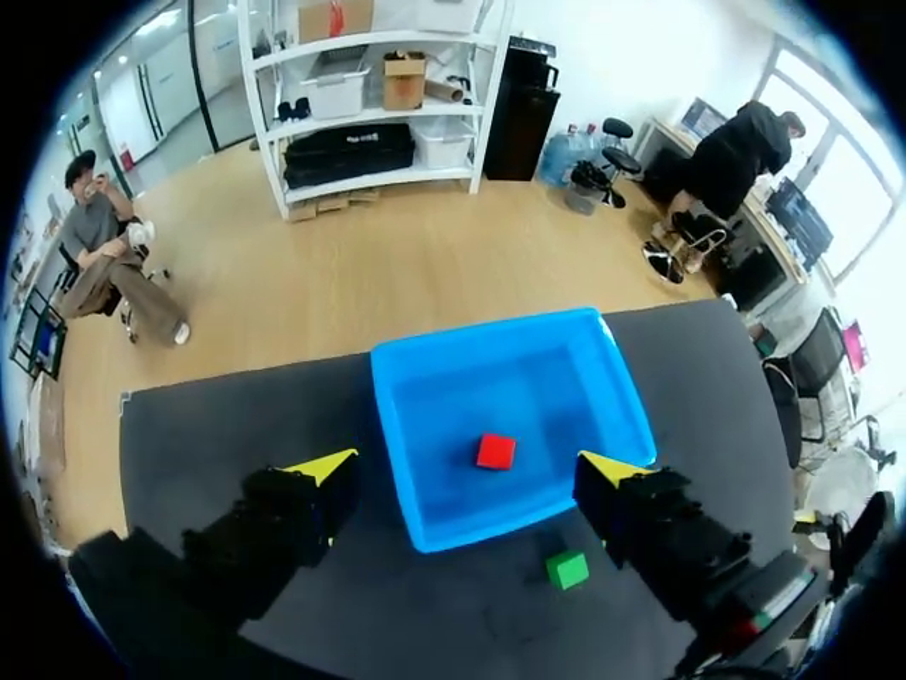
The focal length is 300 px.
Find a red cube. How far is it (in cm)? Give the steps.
Pixel: (497, 451)
Opposite edges: (492, 470), (501, 435)
Apparent size = sqrt((501 - 492)^2 + (470 - 435)^2) = 36 px
Actual size ≈ 3.1 cm
Depth = focal length * actual size / apparent size = 300 * 3.1 / 36 = 25.8 cm
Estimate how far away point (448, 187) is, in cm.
159.3
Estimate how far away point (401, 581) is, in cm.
20.9
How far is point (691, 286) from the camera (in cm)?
160.8
